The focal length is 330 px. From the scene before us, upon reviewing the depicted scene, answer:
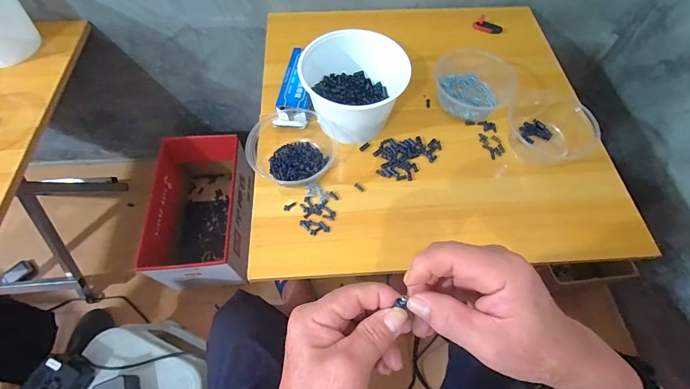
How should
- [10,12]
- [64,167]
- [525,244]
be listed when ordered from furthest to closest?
[64,167] → [10,12] → [525,244]

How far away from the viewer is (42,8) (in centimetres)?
68.1

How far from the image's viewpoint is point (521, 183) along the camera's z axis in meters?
0.536

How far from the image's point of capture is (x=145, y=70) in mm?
853

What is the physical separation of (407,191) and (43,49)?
80.0cm

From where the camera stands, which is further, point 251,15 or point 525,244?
point 251,15

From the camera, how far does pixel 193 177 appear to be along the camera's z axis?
1.100 meters

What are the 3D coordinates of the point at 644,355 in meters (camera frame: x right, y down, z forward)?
(0.771, 0.413, 0.853)

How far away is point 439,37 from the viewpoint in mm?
705

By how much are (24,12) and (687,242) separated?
4.788 feet

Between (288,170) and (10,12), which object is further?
(10,12)

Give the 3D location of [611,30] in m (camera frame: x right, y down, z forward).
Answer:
(0.628, -0.386, 0.781)

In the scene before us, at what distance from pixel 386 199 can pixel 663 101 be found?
0.711m

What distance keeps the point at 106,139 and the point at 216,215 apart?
0.437 meters

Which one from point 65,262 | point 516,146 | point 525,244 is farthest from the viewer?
point 65,262

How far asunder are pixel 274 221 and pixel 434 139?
0.298 metres

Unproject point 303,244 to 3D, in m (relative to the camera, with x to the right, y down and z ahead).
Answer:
(-0.061, 0.072, 0.484)

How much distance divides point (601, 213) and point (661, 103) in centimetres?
43.7

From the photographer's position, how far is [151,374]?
61.8cm

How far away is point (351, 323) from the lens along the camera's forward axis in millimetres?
252

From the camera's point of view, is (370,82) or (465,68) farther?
(465,68)

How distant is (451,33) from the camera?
0.700 metres

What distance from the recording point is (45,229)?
0.821 metres
